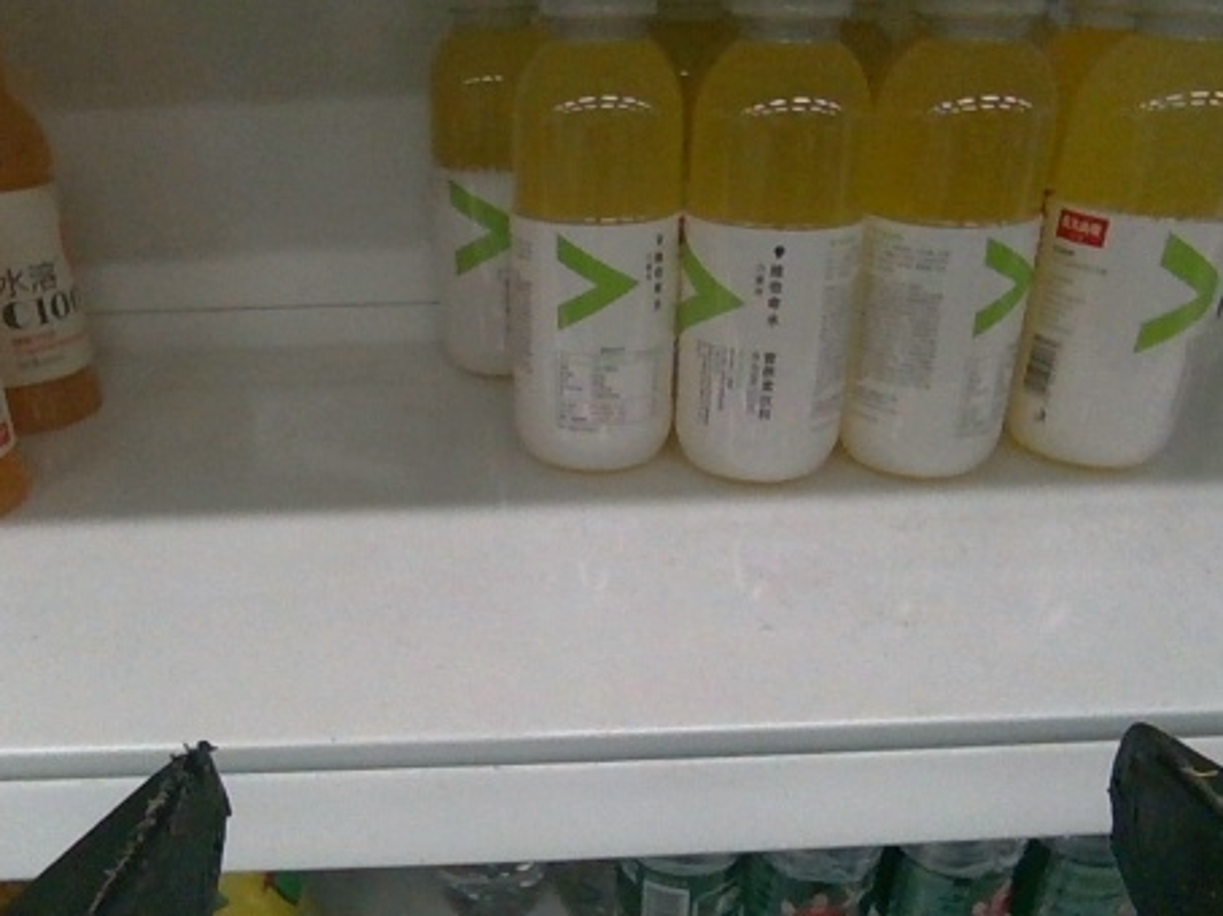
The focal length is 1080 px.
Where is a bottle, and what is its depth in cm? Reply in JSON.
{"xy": [965, 95], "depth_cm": 36.4}
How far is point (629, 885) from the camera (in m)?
0.517
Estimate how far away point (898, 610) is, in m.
0.349
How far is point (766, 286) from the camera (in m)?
0.380
